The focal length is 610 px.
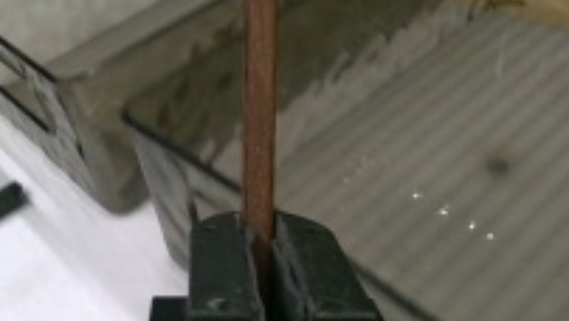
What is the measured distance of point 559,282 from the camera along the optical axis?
0.763ft

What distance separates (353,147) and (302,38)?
0.061 meters

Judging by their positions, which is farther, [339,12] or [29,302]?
[339,12]

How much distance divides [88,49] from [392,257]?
0.797 ft

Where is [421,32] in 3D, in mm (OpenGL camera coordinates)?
(68, 65, -334)

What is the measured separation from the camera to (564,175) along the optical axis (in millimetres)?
273

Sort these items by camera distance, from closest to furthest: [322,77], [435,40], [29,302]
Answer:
[29,302], [322,77], [435,40]

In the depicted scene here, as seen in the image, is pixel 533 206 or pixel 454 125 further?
pixel 454 125

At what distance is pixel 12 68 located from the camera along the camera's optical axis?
0.262 meters

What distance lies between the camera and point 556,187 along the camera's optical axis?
0.268m

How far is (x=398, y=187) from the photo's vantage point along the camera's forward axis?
0.900ft

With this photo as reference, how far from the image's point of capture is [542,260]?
24.1cm

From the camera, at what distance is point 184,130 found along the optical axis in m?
0.233

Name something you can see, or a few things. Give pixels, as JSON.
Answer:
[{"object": "thin brown chopstick", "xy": [263, 49]}]

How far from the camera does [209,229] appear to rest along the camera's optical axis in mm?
94

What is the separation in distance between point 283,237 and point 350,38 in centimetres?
20.9

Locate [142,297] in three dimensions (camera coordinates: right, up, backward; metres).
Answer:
(-0.058, -0.055, -0.239)

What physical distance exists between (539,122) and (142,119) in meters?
0.185
